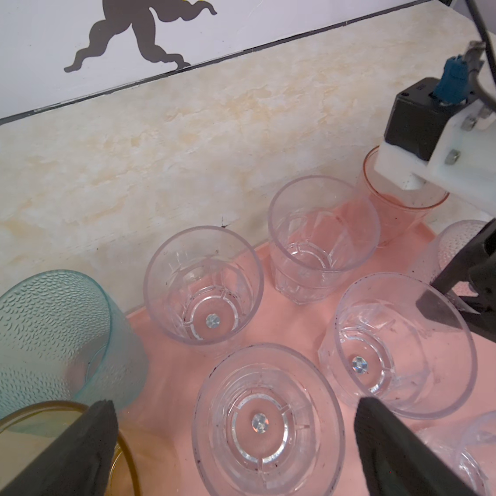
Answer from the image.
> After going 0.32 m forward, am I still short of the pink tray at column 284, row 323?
nope
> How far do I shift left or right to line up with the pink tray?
0.05 m right
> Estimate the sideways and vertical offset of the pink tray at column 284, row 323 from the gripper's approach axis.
0.05 m right, then 0.10 m down
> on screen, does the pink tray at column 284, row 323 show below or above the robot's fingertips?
above
